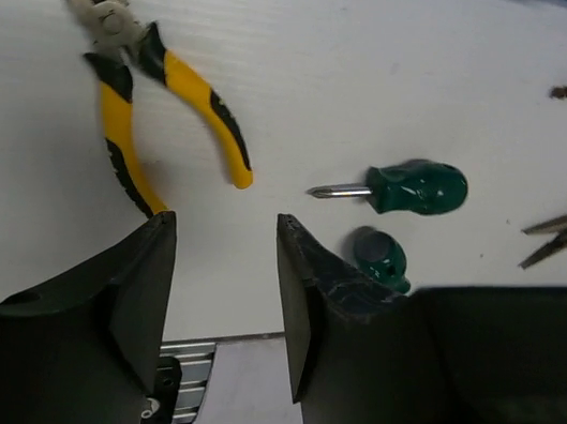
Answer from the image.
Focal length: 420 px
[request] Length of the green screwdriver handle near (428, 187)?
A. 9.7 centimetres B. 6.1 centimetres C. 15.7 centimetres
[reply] B. 6.1 centimetres
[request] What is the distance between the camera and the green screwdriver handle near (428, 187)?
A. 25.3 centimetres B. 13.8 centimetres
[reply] A. 25.3 centimetres
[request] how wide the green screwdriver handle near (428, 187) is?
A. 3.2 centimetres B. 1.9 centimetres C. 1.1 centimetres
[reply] A. 3.2 centimetres
